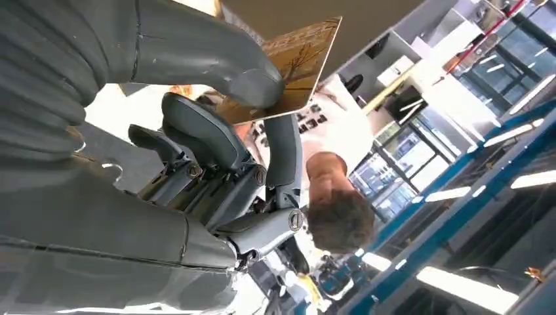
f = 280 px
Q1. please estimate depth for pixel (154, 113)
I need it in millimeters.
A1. About 595 millimeters.

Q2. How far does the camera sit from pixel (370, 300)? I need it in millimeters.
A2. About 3189 millimeters.

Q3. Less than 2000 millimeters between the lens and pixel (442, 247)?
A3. No.

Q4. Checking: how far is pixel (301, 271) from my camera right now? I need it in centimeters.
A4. About 189.2 centimeters.

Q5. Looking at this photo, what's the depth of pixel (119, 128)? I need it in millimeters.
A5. About 552 millimeters.

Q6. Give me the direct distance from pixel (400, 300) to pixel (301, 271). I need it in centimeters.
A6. About 197.5 centimeters.

